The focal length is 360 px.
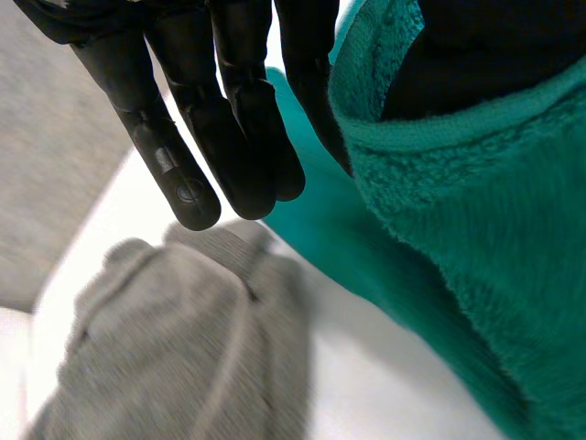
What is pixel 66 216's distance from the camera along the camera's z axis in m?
0.614

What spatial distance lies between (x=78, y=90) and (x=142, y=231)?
30.5 centimetres

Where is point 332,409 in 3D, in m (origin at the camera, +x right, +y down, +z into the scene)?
(0.022, 0.105, 0.202)

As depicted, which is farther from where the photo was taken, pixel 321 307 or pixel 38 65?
pixel 38 65

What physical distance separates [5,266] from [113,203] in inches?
8.42

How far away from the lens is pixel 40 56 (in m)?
0.528

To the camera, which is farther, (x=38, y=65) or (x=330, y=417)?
(x=38, y=65)

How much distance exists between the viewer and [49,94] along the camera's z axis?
21.60 inches

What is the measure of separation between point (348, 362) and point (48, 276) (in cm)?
62.3

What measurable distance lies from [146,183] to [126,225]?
6.4 centimetres

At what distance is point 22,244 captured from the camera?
58.9 cm

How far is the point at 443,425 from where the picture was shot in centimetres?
17.4

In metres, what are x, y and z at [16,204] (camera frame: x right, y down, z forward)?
(-0.442, -0.029, 0.568)

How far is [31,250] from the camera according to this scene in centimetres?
60.0

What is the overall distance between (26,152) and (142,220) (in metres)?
0.273

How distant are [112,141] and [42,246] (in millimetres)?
214

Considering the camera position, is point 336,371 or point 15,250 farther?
point 15,250

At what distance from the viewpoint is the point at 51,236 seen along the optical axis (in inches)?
24.05

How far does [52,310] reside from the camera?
54.3 cm

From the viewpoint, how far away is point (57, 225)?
61.1 centimetres

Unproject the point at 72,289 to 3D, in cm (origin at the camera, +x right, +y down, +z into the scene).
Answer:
(-32.2, 9.6, 51.9)
